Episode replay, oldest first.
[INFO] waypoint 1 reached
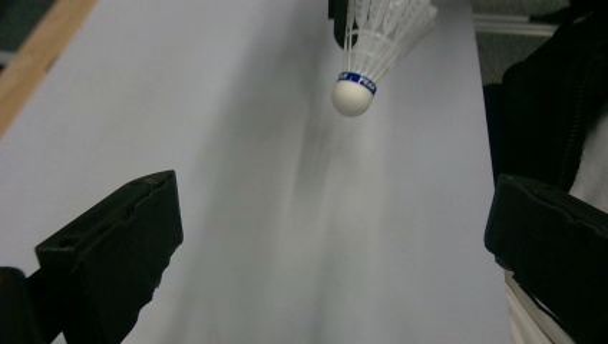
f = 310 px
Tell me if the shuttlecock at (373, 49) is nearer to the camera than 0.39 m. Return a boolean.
true

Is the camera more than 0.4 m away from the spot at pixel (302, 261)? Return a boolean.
false

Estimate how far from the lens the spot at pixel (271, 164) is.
0.292 m

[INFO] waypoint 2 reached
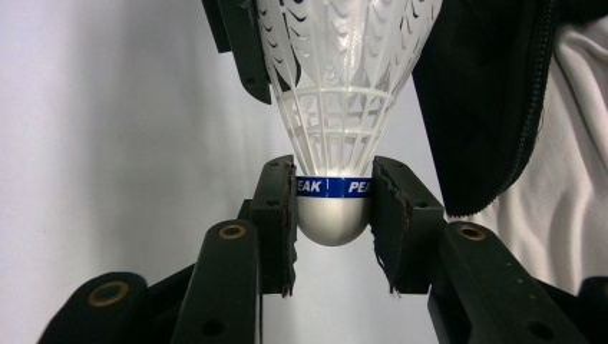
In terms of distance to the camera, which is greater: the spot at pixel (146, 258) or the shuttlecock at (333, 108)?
the spot at pixel (146, 258)

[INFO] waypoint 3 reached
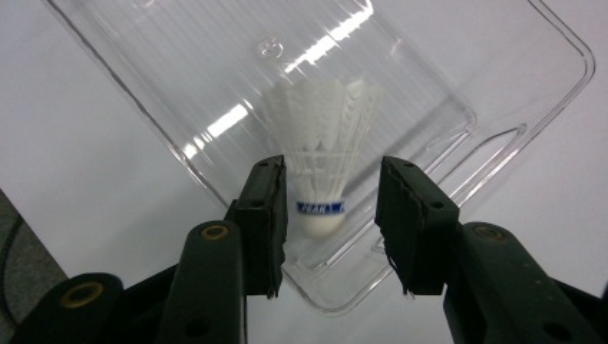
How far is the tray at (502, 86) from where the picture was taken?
0.210 m

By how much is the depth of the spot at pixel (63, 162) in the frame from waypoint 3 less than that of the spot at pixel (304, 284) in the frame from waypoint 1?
0.063 m

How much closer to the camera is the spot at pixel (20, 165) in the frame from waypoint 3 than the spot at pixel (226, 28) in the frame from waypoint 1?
0.208 m

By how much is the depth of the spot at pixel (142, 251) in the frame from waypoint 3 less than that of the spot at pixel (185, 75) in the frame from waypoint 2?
0.048 m

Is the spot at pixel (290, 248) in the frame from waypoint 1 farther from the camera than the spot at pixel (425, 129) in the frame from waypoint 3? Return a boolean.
true

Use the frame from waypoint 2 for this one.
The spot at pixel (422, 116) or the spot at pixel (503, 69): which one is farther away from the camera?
the spot at pixel (422, 116)

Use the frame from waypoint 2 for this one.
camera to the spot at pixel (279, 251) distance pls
0.080 m

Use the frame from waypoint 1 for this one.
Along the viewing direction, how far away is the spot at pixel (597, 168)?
0.250 m

